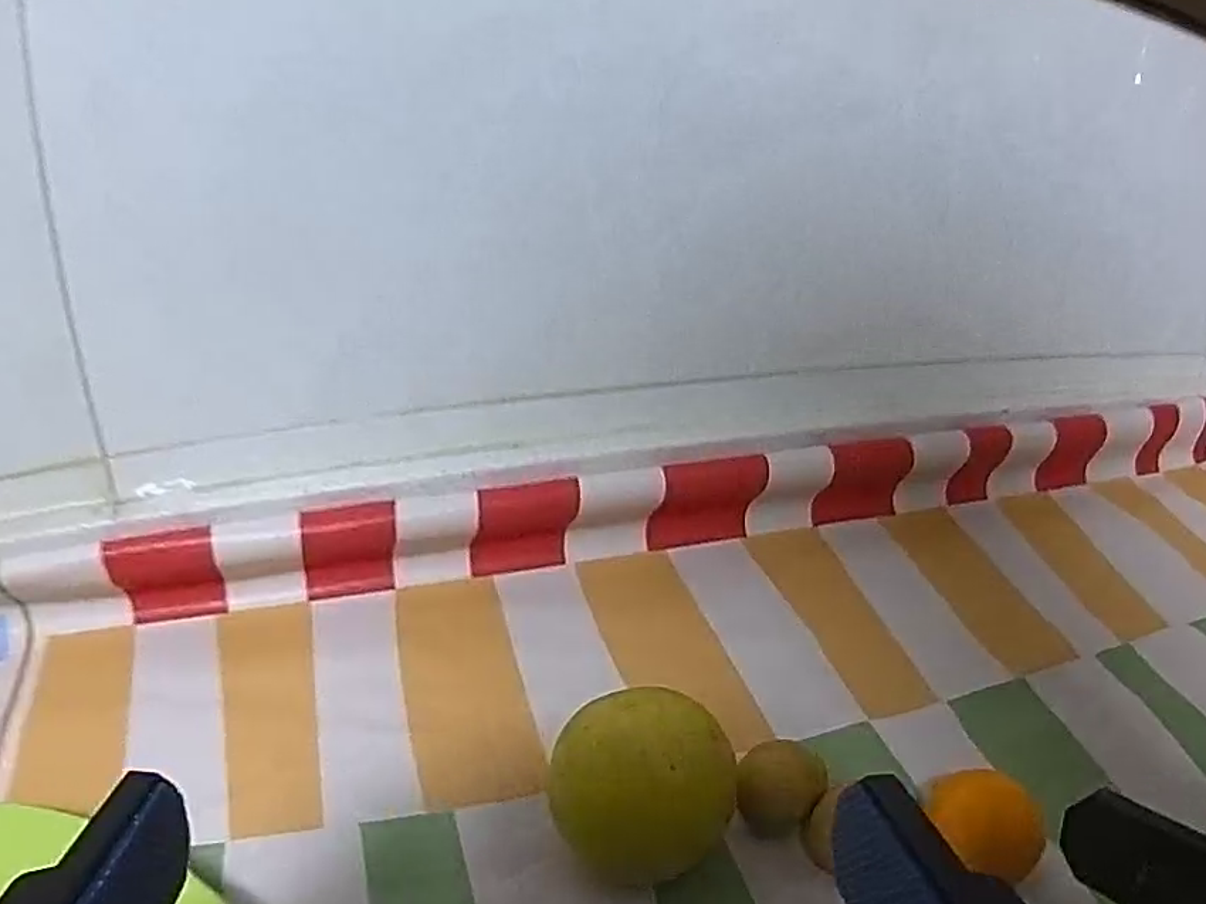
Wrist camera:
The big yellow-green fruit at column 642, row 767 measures 0.047 m across.
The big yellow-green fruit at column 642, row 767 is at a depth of 0.203 m.
